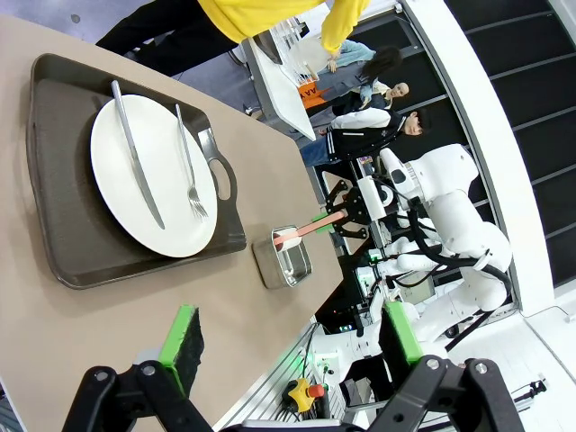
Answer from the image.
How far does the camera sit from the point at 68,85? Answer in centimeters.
33.5 cm
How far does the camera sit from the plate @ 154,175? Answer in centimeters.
44.2 cm
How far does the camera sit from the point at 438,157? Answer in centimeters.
57.5 cm
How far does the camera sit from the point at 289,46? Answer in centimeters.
176.3 cm
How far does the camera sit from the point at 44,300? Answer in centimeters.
24.8 cm
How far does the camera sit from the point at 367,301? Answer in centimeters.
210.4 cm
